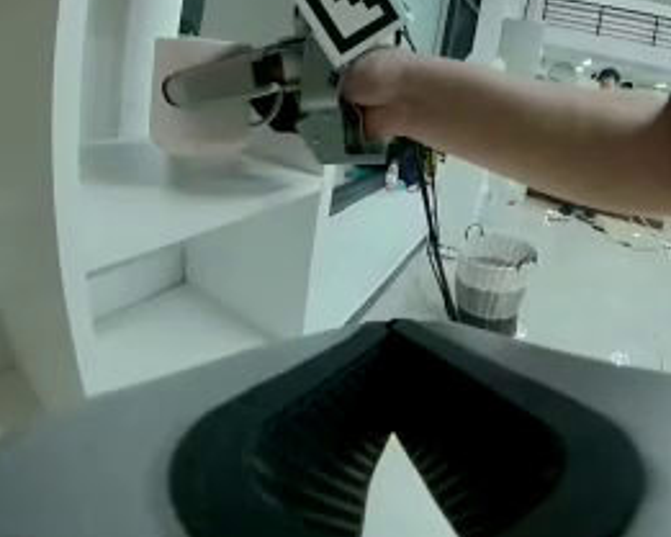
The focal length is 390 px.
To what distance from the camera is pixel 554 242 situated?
9.670ft

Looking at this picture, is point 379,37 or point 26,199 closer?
point 26,199

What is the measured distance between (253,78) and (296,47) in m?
0.04

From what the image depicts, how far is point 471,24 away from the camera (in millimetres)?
2956

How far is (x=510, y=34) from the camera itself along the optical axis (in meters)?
2.95

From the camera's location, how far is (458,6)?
2.51m

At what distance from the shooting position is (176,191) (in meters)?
0.31

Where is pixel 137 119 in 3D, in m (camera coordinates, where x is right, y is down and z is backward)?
(-0.299, -0.203, -0.517)

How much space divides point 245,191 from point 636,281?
311.3cm

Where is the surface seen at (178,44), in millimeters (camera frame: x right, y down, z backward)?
(-124, -161, -250)

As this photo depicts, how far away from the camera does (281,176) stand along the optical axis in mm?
394

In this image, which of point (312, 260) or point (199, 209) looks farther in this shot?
point (312, 260)

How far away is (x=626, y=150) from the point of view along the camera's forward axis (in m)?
0.23

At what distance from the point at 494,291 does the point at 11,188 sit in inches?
69.00

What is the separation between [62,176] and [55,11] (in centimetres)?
8.5

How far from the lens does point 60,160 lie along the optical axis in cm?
17.9

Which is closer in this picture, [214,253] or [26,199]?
[26,199]
